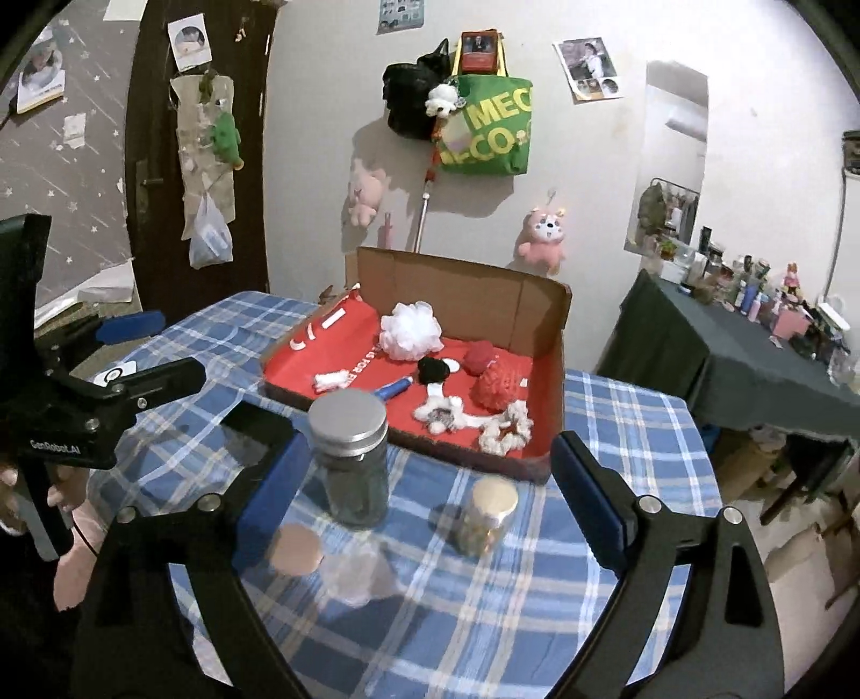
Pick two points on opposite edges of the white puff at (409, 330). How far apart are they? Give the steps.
True size ≈ 8.6 cm
Edges: (407, 304), (412, 361)
Apparent size = sqrt((412 - 407)^2 + (361 - 304)^2) = 57 px
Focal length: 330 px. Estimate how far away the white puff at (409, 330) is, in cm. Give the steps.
Distance = focal length * true size / apparent size = 330 * 8.6 / 57 = 49.8 cm
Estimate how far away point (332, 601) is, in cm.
20.0
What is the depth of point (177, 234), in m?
1.069
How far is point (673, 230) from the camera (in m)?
1.006
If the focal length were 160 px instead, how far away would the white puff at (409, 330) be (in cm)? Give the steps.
Distance = focal length * true size / apparent size = 160 * 8.6 / 57 = 24.1 cm
